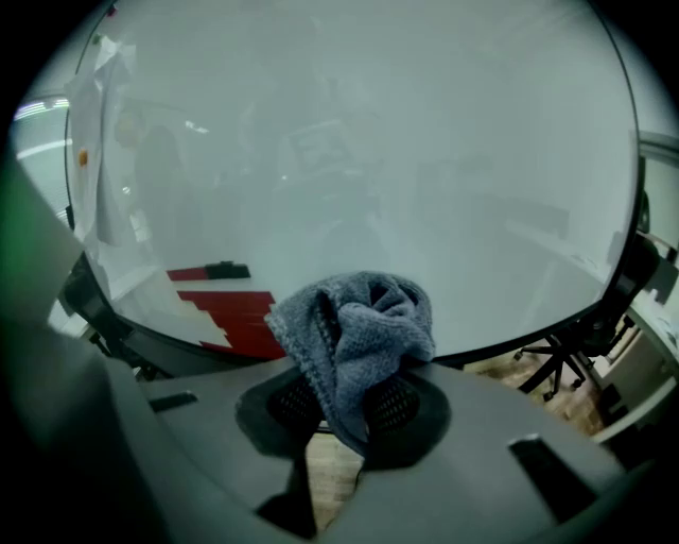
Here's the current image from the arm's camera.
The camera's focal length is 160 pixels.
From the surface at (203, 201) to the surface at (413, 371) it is 15.3 cm.
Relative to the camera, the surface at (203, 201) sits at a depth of 7.3 cm.
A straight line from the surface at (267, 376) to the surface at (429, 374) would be 7.7 cm long.
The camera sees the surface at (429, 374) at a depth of 6.6 cm.
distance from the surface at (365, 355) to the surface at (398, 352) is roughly 1.6 cm
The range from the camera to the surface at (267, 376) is 6.0 cm.
